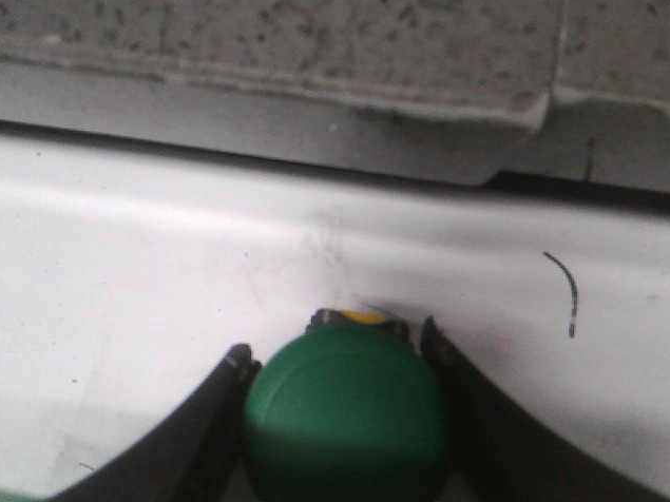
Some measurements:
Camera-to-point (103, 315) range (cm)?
17.2 cm
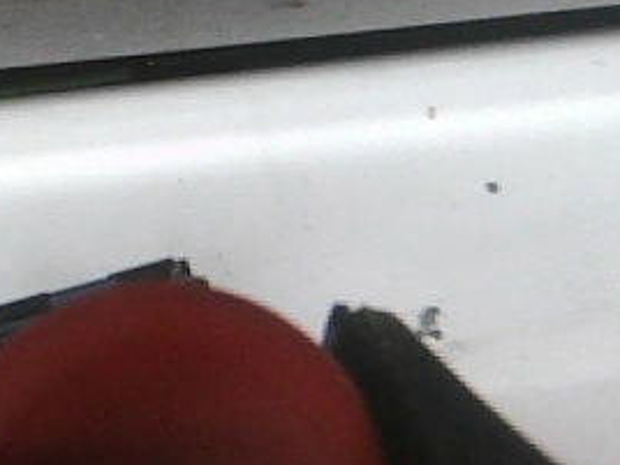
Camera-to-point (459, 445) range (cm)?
9.4 cm
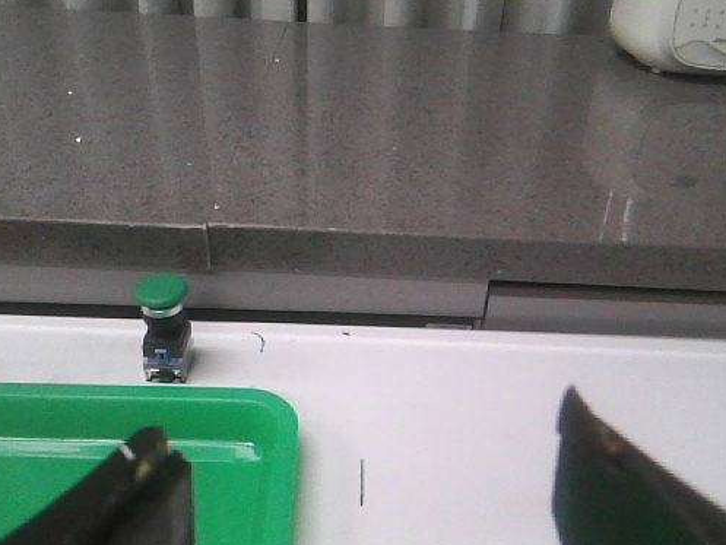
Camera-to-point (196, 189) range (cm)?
59.7 cm
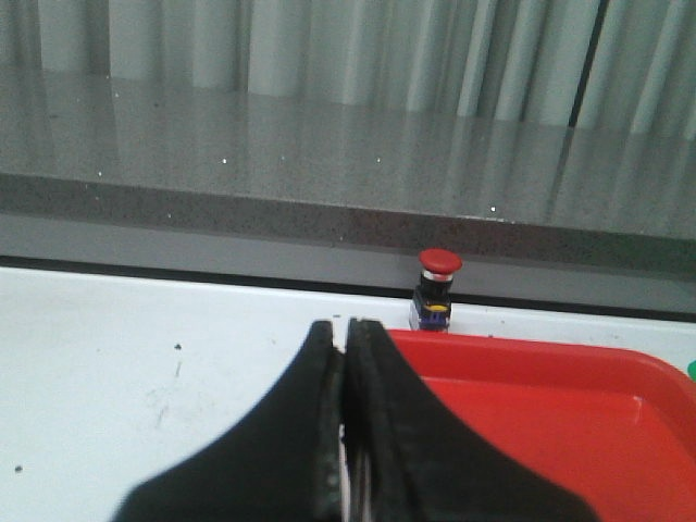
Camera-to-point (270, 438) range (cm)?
7.2 cm
